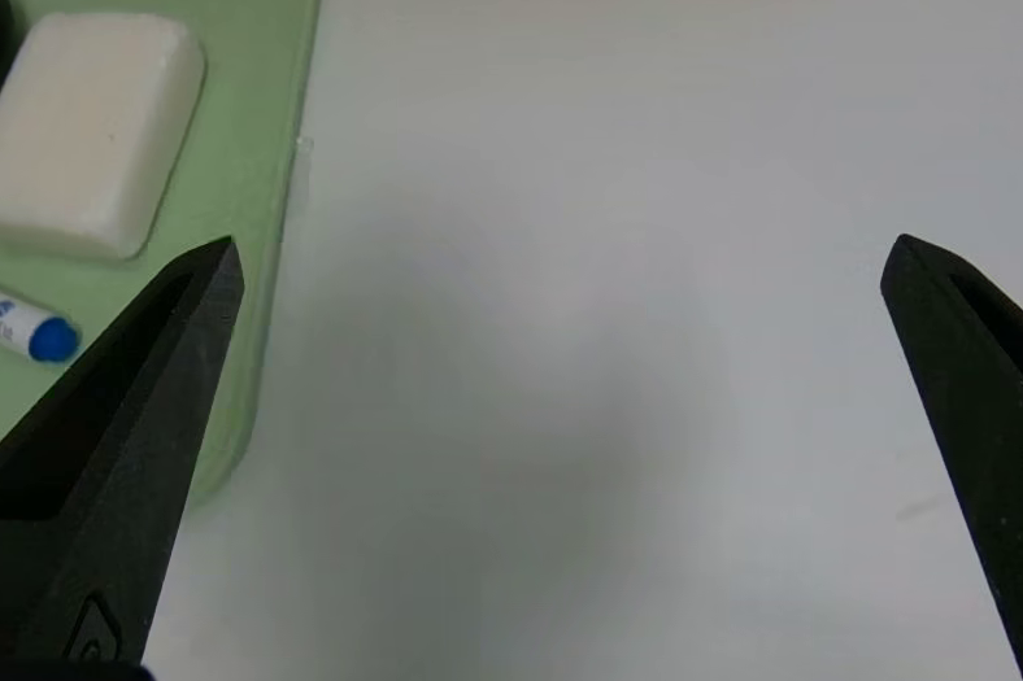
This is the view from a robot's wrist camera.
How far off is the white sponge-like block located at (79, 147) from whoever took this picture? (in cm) 27.8 centimeters
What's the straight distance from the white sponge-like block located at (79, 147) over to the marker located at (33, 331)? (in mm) 62 millimeters
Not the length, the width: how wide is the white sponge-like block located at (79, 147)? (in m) 0.063 meters
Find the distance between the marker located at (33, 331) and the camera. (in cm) 27.0 centimeters
